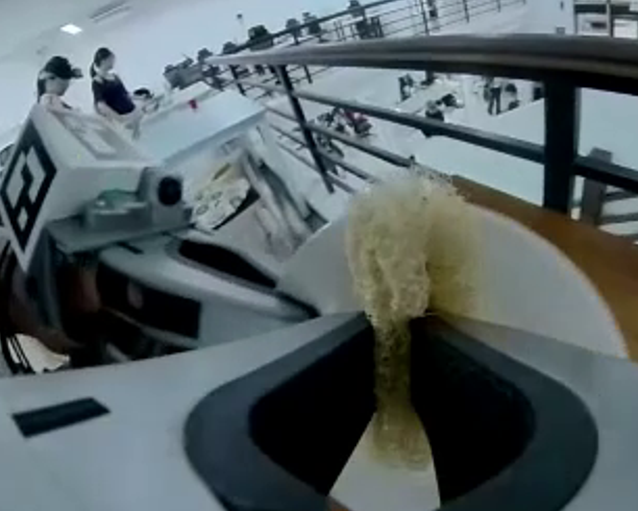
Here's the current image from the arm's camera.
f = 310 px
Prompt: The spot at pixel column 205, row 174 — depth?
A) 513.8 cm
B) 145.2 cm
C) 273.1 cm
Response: B) 145.2 cm

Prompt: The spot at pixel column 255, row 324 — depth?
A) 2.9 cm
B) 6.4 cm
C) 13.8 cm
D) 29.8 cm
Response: C) 13.8 cm

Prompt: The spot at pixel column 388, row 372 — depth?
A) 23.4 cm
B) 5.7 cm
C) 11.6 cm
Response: C) 11.6 cm

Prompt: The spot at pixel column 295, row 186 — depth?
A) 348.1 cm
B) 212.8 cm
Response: B) 212.8 cm

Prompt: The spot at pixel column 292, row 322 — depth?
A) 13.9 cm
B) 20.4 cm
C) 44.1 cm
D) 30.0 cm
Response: A) 13.9 cm

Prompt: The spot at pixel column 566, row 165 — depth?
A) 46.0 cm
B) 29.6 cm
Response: A) 46.0 cm

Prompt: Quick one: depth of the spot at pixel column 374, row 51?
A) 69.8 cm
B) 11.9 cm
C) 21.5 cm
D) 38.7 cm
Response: A) 69.8 cm

